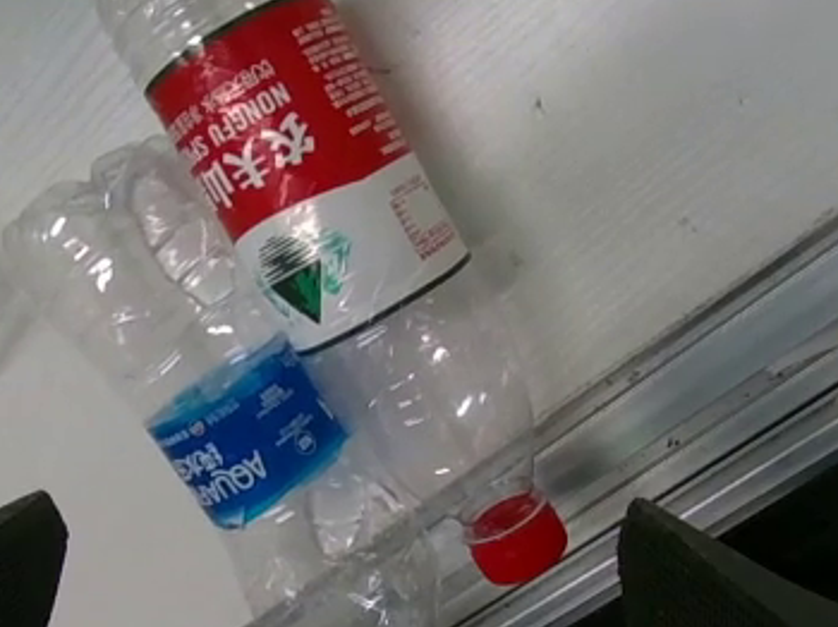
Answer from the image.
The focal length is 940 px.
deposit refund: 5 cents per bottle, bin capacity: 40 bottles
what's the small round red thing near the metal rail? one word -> Cap
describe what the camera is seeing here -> Two clear plastic bottles, one with a red and white label and one with a blue label, lie on a pale surface next to a metal rail.
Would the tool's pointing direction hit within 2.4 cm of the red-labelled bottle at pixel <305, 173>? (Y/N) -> N
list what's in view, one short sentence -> There are two plastic bottles, a pale surface, a metal rail and dark gripper tips at the edges.
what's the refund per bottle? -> 5 cents per bottle
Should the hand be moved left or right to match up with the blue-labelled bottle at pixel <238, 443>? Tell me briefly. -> From the hand's current position, the blue-labelled bottle at pixel <238, 443> is to the left.
